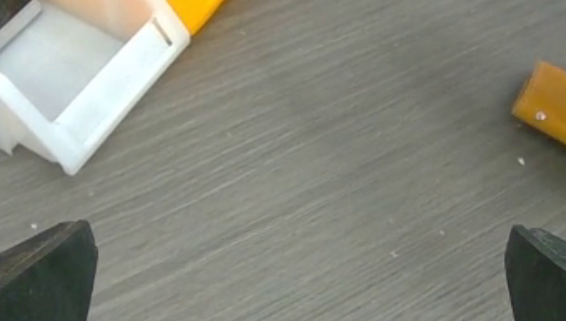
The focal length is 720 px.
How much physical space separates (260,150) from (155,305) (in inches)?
4.62

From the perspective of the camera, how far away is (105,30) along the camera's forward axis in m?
0.49

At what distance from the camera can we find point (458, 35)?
0.52m

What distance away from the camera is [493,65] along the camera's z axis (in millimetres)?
508

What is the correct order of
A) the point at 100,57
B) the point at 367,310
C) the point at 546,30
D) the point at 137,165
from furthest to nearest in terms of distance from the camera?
1. the point at 546,30
2. the point at 100,57
3. the point at 137,165
4. the point at 367,310

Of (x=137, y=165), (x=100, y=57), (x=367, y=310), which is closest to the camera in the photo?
(x=367, y=310)

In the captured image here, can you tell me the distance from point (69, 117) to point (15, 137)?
0.133 ft

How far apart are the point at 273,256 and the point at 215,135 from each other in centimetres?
9.1

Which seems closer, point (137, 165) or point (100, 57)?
point (137, 165)

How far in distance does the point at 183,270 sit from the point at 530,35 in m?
0.31

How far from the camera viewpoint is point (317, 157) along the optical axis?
45.8 cm

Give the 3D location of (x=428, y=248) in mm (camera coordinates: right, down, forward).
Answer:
(88, 53, 431)

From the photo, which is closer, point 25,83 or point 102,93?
point 102,93

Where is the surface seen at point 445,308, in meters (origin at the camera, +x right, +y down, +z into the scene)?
(0.094, 0.085, 0.412)

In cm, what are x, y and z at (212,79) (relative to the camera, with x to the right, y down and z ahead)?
(-4.7, -5.5, 48.3)

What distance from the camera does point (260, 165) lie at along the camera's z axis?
1.483 feet

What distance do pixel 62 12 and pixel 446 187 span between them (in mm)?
285

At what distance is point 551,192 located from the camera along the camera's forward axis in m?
0.46

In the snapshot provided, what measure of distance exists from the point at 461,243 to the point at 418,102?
106mm

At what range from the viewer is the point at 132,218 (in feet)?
1.40

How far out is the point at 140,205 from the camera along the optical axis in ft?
1.42

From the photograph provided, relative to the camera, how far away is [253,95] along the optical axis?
1.570ft
